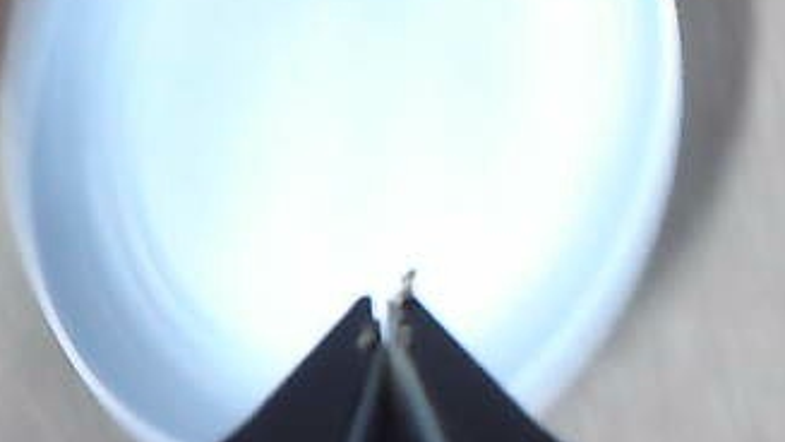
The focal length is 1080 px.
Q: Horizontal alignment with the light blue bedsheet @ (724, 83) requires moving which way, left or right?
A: no light blue bedsheet visible
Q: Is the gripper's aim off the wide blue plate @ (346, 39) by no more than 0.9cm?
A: no
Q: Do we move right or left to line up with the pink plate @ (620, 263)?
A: not visible
